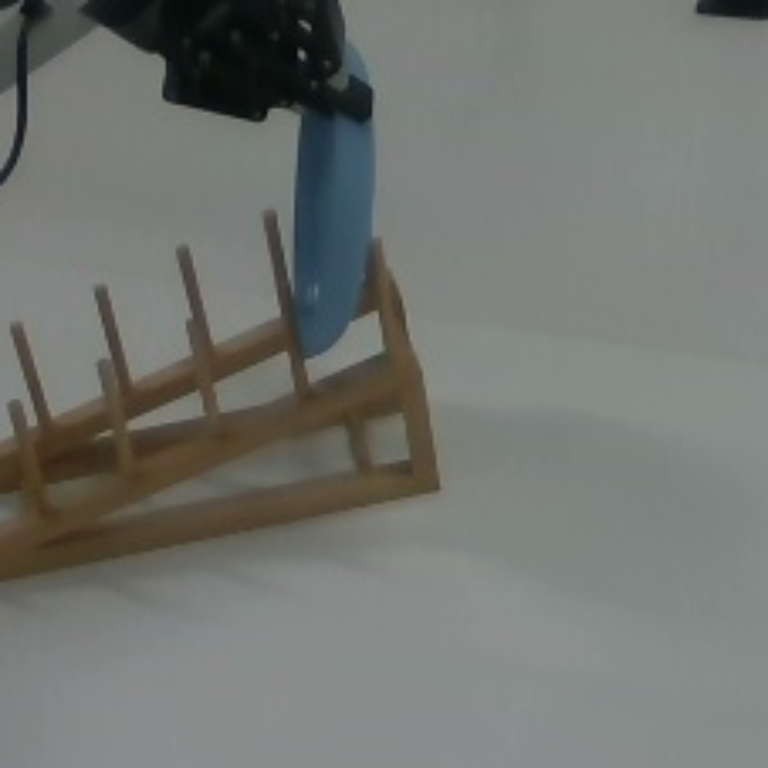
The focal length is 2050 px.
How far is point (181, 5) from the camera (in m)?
1.038
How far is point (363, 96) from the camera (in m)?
1.132
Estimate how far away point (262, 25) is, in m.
1.078
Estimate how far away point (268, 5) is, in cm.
106.6
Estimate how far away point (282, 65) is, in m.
1.097
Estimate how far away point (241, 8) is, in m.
1.067
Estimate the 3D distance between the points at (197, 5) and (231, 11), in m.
0.032
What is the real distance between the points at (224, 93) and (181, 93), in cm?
2.4
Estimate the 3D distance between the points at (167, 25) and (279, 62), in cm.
7.4
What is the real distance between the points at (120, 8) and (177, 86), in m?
0.096
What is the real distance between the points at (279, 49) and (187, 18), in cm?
6.3
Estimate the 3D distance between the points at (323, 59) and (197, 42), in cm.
6.7
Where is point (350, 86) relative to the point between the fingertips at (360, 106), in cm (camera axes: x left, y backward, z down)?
0.4, 2.7, -0.7
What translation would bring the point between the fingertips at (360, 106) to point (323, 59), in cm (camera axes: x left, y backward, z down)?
1.8, 5.4, -1.7
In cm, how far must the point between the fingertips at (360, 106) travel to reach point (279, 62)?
7.2
